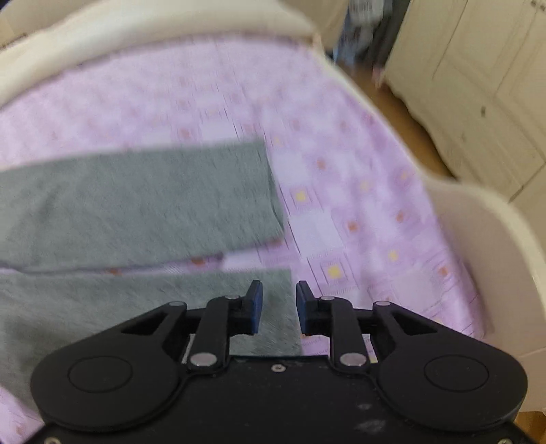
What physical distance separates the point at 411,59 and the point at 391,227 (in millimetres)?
1649

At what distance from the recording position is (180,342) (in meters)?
0.08

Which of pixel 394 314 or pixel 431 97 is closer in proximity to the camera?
pixel 394 314

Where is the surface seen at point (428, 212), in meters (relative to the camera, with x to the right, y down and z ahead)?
(0.167, -0.020, 0.250)

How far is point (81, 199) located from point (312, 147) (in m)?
0.26

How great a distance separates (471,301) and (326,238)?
171mm

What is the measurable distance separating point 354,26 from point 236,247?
7.115ft

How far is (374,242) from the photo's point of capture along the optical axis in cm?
22.1

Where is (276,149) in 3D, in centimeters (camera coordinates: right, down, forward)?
(-0.4, -8.9, 26.8)

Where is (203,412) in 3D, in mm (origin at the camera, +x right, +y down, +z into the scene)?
(-15, 36, 40)

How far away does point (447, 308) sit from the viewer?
19.1 centimetres

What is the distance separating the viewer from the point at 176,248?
7.51 inches

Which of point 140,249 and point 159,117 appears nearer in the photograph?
point 140,249

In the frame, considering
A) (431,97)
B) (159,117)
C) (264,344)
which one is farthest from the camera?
(431,97)

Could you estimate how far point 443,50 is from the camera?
0.92 m

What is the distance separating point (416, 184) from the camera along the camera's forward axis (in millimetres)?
274

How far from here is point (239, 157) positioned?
0.26 meters

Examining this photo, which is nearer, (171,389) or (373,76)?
(171,389)

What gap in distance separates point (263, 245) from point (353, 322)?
13.4 cm

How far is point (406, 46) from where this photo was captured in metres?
1.19

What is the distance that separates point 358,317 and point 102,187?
26.0cm

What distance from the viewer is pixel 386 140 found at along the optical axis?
31.7 cm

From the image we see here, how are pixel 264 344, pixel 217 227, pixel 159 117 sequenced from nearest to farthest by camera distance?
pixel 264 344
pixel 217 227
pixel 159 117
